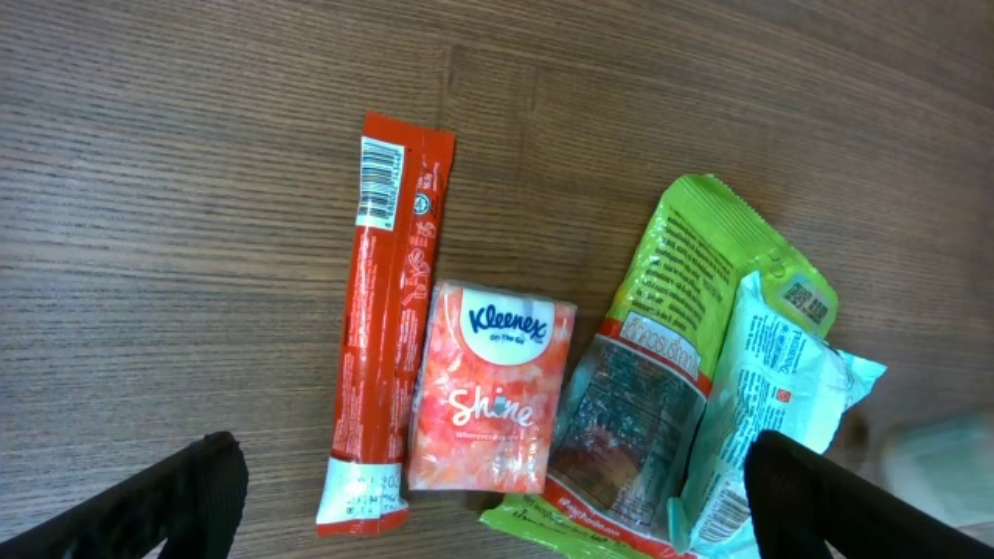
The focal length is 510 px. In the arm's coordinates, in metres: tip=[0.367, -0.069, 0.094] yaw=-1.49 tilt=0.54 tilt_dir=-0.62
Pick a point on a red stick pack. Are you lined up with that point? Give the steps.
Red stick pack: at (406, 163)
Spot straight below the gripper: (403, 360)
Offset right in the image ≈ 0.003 m
Offset up in the image ≈ 0.072 m
Image right, in the arm's axes = (cos(yaw), sin(yaw)) = (cos(-1.49), sin(-1.49)) = (0.081, -0.997)
Image up, in the arm's axes = (-sin(yaw), cos(yaw)) = (0.997, 0.081)
Move = offset right × image right + offset up × image up = 0.003 × (0.081, -0.997) + 0.072 × (0.997, 0.081) = (0.072, 0.003) m
Goal = tip + move = (0.367, -0.069) + (0.072, 0.003) = (0.439, -0.066) m
Length of the move = √(0.072² + 0.003²) = 0.072 m
Lined up (within 0.02 m)? 0.072 ≥ 0.02, so no
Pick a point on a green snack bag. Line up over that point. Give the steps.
Green snack bag: at (637, 393)
Spot straight below the gripper: (403, 360)
Offset right in the image ≈ 0.094 m
Offset up in the image ≈ -0.018 m
Image right, in the arm's axes = (cos(yaw), sin(yaw)) = (cos(-1.49), sin(-1.49)) = (0.081, -0.997)
Image up, in the arm's axes = (-sin(yaw), cos(yaw)) = (0.997, 0.081)
Move = offset right × image right + offset up × image up = 0.094 × (0.081, -0.997) + (-0.018) × (0.997, 0.081) = (-0.010, -0.095) m
Goal = tip + move = (0.367, -0.069) + (-0.010, -0.095) = (0.357, -0.164) m
Length of the move = √((-0.010)² + (-0.095)²) = 0.096 m
Already lined up (within 0.02 m)? 0.096 ≥ 0.02, so no
